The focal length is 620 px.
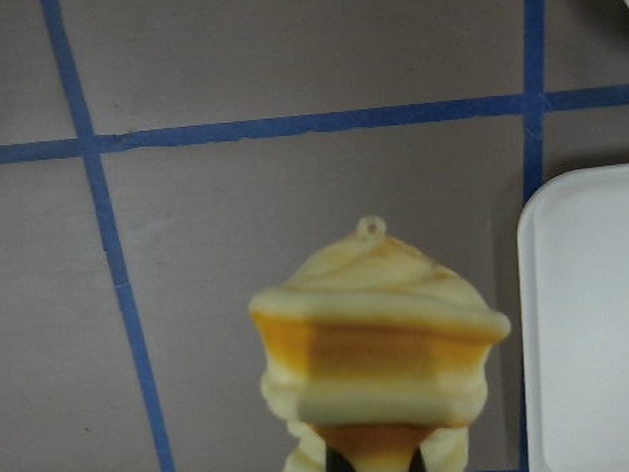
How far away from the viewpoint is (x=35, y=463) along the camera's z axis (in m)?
0.42

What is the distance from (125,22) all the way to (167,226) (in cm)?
11.0

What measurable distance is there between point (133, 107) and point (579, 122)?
0.23 m

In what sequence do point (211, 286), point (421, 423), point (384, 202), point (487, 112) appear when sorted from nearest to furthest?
1. point (421, 423)
2. point (487, 112)
3. point (384, 202)
4. point (211, 286)

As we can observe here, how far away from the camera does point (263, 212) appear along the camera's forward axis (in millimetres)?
347

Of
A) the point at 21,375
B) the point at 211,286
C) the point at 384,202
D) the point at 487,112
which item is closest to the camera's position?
the point at 487,112

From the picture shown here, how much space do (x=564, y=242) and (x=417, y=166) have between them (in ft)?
0.30

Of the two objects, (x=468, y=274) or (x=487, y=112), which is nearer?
(x=487, y=112)

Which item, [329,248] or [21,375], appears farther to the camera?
[21,375]

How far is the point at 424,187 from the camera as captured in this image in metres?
0.34

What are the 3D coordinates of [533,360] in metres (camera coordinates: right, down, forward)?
(0.129, 0.073, 0.360)

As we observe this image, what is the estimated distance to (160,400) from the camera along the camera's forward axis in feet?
1.31

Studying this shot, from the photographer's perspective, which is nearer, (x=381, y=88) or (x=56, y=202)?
(x=381, y=88)

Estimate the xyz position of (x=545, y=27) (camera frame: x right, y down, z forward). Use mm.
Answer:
(113, -102, 302)

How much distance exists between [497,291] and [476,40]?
0.452 ft

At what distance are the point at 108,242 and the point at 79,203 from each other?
2.7 centimetres

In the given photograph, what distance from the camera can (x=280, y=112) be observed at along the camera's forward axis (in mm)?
327

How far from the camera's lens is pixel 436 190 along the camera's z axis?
33.5cm

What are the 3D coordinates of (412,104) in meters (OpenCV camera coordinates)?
(0.050, -0.068, 0.320)

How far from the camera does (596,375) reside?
1.192ft

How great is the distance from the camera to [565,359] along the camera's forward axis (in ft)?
1.18

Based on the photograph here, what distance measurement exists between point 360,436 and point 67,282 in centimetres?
29.7

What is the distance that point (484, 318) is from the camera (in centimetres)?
12.3
